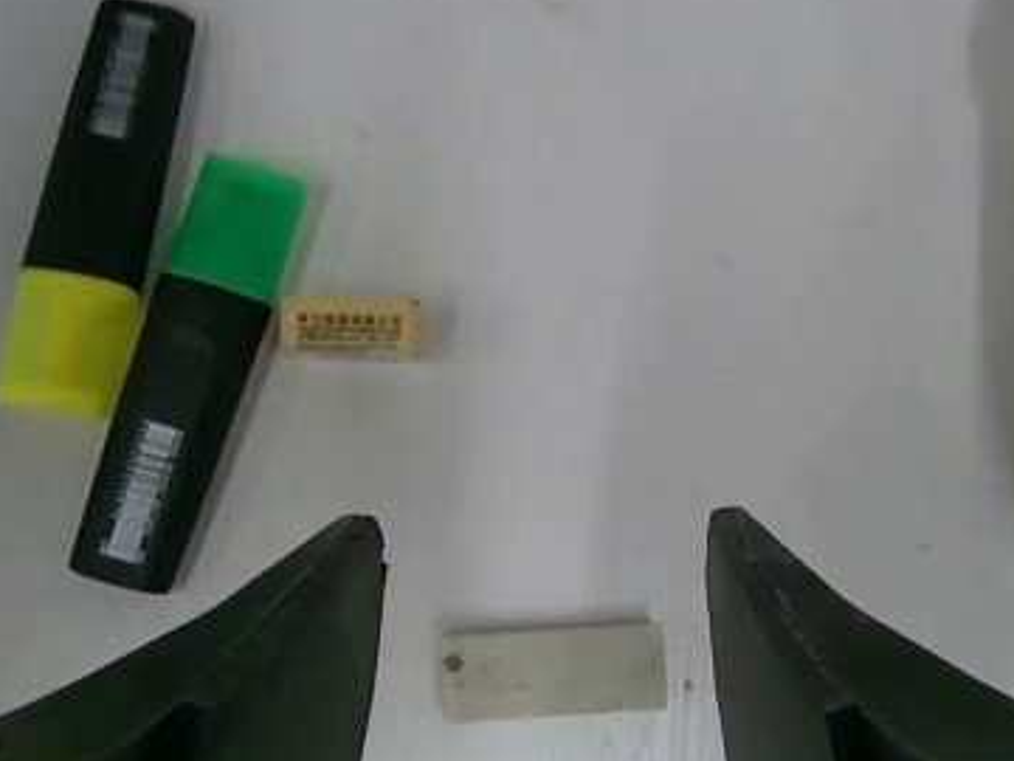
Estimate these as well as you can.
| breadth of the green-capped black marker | 2.6 cm |
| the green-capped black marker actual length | 10.4 cm |
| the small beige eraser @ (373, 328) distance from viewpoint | 26.0 cm |
